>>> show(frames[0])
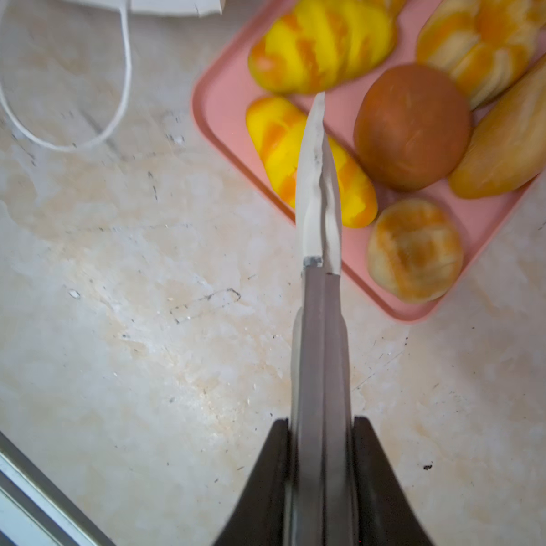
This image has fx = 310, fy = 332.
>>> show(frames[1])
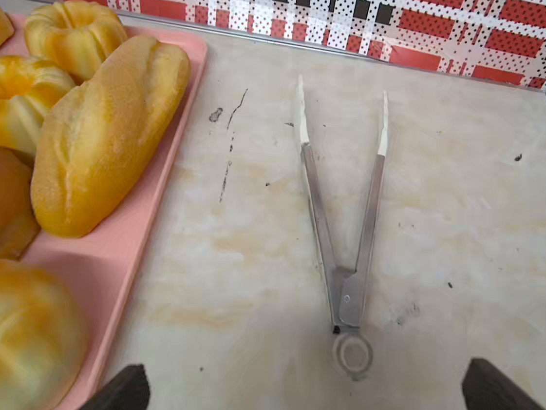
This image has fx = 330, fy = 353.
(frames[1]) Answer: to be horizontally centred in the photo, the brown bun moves right.
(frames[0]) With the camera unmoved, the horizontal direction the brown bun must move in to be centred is left.
